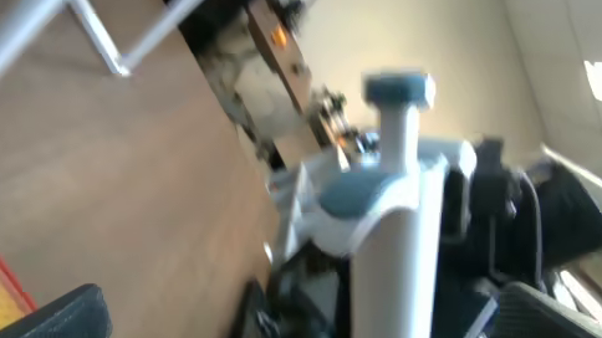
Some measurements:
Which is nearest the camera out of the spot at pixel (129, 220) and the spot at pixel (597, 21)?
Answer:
the spot at pixel (129, 220)
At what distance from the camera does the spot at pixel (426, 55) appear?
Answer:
3.49 m
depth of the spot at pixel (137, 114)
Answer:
0.59 m
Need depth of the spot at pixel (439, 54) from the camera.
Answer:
3.50 m
